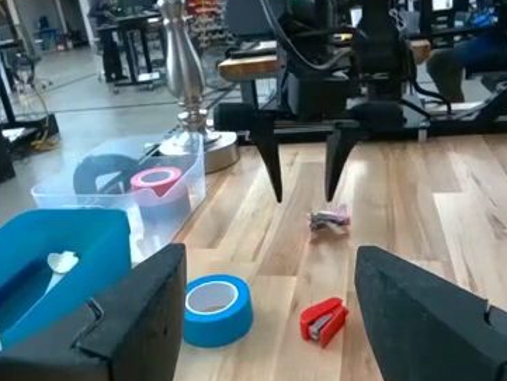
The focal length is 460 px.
remaining fingertip advance to the remover located at (330,221)? Measure in centimetres. Number only. Answer: 35.5
Which way is the remover located at (330,221) from the fingertips, left or right, and how far? Measure in centimetres. Answer: right 9.4
